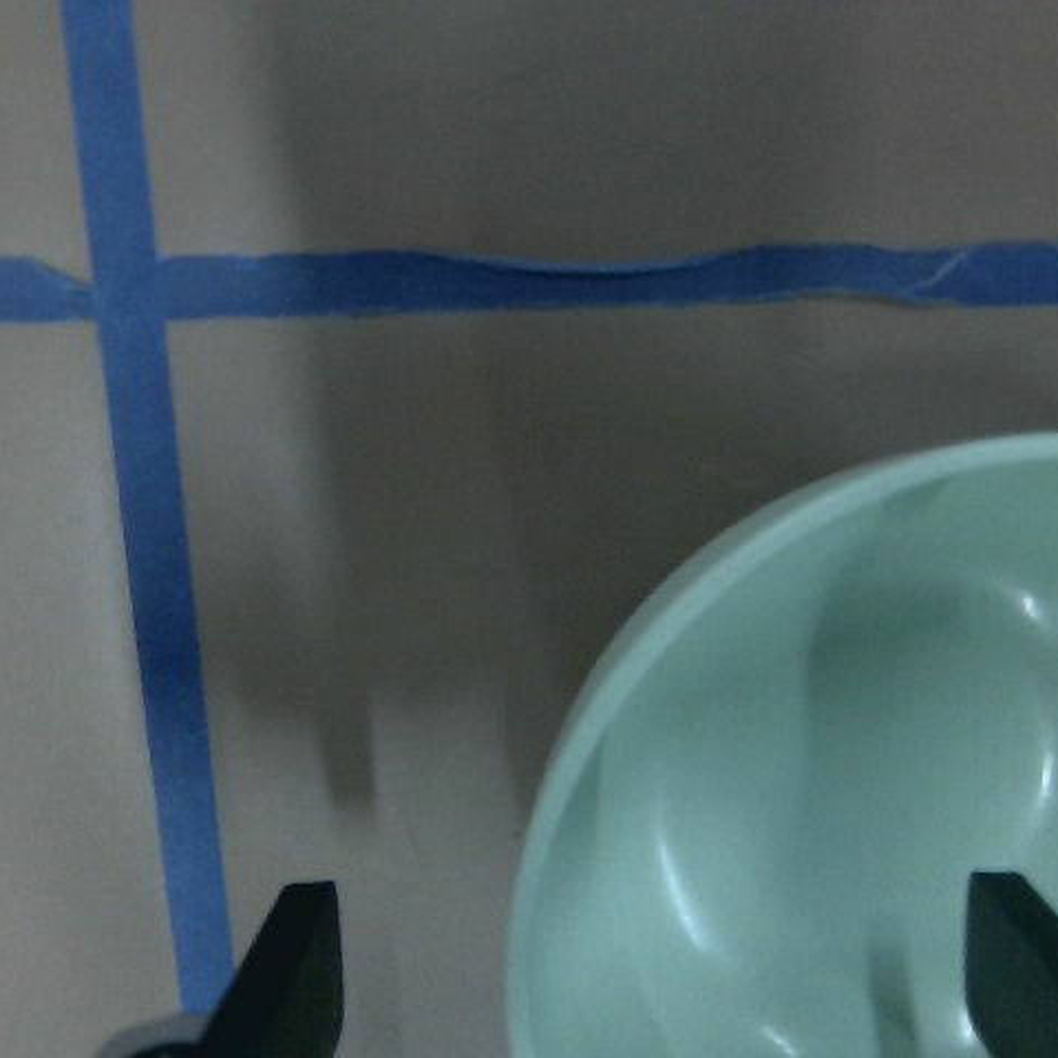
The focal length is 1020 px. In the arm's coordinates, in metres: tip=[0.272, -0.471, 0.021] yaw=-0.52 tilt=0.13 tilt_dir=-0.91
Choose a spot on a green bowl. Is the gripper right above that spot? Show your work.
Green bowl: at (966, 659)
Spot straight below the gripper: (632, 862)
Gap right in the picture ≈ 0.061 m
Gap up in the picture ≈ 0.030 m
Picture right, in the arm's axes = (cos(yaw), sin(yaw)) = (cos(-0.52), sin(-0.52)) = (0.868, -0.497)
Picture up, in the arm's axes = (-sin(yaw), cos(yaw)) = (0.497, 0.868)
Move = gap right × picture right + gap up × picture up = 0.061 × (0.868, -0.497) + 0.030 × (0.497, 0.868) = (0.068, -0.004) m
New position = tip + move = (0.272, -0.471) + (0.068, -0.004) = (0.340, -0.475) m
Length of the move = √(0.068² + (-0.004)²) = 0.068 m
Lined up (within 0.02 m)? 0.068 ≥ 0.02, so no
